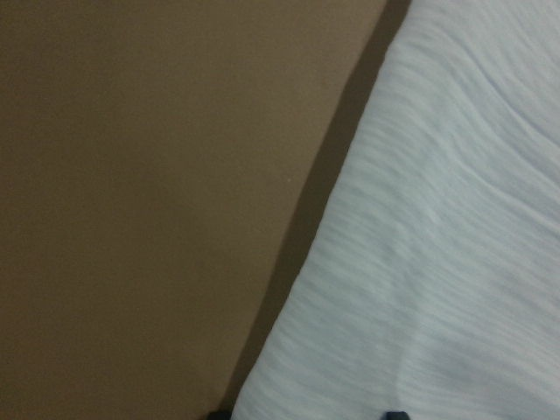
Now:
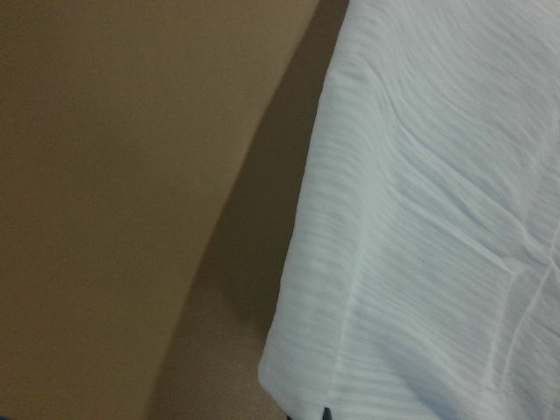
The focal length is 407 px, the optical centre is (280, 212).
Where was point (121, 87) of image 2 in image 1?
[165, 67]
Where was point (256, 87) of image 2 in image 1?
[332, 64]
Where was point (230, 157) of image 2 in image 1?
[301, 154]
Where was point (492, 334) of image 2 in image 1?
out of view
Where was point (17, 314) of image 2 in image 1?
[41, 357]
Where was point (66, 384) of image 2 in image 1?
out of view
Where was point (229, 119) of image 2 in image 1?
[299, 105]
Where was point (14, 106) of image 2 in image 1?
[34, 93]
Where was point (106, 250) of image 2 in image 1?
[150, 274]
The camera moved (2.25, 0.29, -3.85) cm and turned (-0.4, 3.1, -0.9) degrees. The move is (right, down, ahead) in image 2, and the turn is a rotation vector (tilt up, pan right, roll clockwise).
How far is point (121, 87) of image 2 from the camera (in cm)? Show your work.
Match in image 1: (165, 67)
Lens distortion: small
With the camera's turn undone = (165, 67) rotated by (0.4, -3.1, 0.9) degrees = (143, 59)
Shift in y = 59 - 87 = -28 px
Pixels from centre = 59 - 212 = -153 px
Depth = (focal length * move down - pixels from centre * move ahead) / shift = (407 * 0.29 - (-153) * (-3.85)) / (-28) = (118.03 - 589.05) / (-28) = -471.02 / (-28) = 16.8 cm
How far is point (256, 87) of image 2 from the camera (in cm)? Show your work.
Match in image 1: (332, 64)
Lens distortion: small
With the camera's turn undone = (332, 64) rotated by (0.4, -3.1, 0.9) degrees = (312, 62)
Shift in x = 312 - 256 = 56 px
Pixels from centre = 312 - 280 = 32 px
Depth = (focal length * move right - pixels from centre * move ahead) / shift = (407 * 2.25 - 32 * (-3.85)) / 56 = (915.75 - (-123.2)) / 56 = 1038.95 / 56 = 18.6 cm
